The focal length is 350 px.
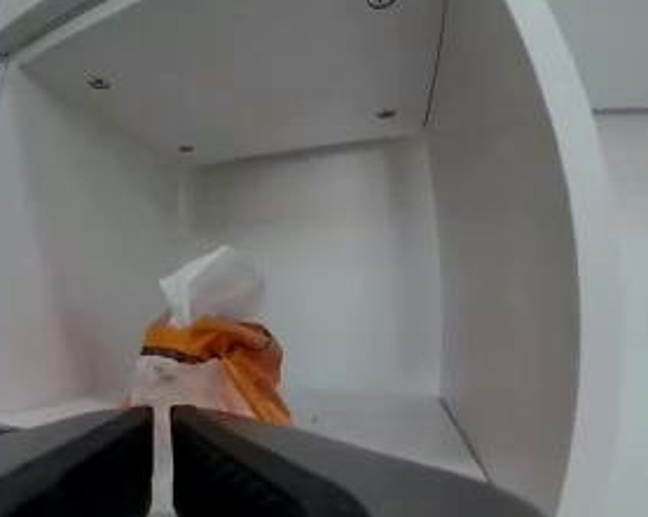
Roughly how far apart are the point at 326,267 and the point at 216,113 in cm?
18.0

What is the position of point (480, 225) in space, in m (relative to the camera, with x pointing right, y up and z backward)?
(0.087, 0.017, -0.207)

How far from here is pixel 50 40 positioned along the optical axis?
145 mm

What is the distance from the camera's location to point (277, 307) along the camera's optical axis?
36.3 cm

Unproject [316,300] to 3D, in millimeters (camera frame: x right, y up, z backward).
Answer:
(-6, -41, -359)

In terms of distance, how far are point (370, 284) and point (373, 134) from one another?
0.451 ft

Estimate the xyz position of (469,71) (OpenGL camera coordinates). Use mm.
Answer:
(80, 91, -180)

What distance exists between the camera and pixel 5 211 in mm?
149

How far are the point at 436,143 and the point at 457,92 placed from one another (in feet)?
0.293

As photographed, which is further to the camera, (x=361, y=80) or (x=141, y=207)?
(x=141, y=207)

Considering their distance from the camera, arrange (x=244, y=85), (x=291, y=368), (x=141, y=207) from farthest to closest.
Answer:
(x=291, y=368) → (x=141, y=207) → (x=244, y=85)

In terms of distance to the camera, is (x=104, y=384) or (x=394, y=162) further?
(x=394, y=162)

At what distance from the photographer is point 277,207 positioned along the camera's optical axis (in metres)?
0.373

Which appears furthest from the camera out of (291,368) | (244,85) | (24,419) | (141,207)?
(291,368)

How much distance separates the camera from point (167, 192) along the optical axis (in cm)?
34.2

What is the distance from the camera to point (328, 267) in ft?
1.183

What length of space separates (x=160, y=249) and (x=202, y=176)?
0.347ft

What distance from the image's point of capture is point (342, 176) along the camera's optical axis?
0.368 m

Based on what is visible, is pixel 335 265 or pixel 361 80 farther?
pixel 335 265

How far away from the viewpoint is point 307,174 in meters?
0.372

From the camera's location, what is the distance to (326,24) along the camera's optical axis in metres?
0.185

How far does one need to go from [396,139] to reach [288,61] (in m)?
0.169

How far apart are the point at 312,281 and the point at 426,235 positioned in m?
0.115
